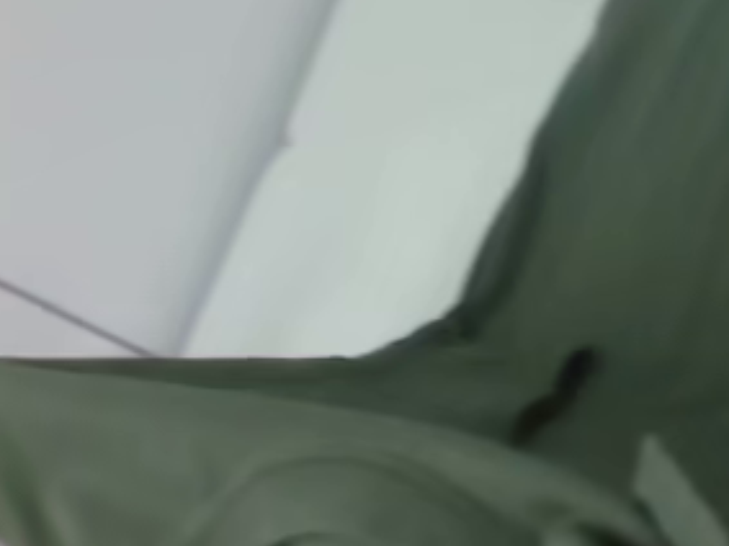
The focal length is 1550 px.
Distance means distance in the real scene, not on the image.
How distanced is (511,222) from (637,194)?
0.246ft

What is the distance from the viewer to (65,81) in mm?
995

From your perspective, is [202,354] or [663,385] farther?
[202,354]

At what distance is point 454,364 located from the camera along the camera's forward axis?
654 mm

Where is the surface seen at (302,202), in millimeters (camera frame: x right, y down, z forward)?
(-37, -43, 943)

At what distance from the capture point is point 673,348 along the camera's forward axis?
1.842 feet

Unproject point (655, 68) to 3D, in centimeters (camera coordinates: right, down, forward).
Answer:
(12.5, -8.8, 66.1)

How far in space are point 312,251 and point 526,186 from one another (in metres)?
0.232

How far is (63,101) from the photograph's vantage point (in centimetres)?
99.4

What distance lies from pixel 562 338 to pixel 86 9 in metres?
0.493

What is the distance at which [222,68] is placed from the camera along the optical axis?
3.423 ft

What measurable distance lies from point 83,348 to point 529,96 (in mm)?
372

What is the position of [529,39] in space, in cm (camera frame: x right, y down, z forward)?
(8.3, -11.9, 78.5)

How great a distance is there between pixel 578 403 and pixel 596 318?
45 millimetres

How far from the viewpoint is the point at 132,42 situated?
101.5 centimetres

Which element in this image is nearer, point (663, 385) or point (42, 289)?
point (663, 385)

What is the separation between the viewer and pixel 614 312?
1.983 ft

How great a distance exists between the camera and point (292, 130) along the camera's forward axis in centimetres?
101.4

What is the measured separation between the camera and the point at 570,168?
680 mm

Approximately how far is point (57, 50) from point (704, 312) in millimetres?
559
